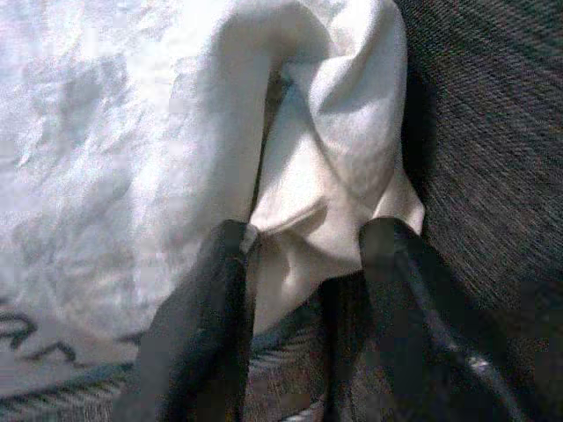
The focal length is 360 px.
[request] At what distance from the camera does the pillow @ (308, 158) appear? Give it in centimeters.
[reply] 10.2 centimeters
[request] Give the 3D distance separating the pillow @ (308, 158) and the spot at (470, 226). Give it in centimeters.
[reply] 5.1 centimeters
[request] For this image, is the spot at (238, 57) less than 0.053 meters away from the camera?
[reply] no
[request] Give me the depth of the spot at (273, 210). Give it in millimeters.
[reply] 105 millimeters
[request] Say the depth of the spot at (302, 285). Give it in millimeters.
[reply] 123 millimeters
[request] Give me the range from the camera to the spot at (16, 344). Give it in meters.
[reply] 0.122 meters
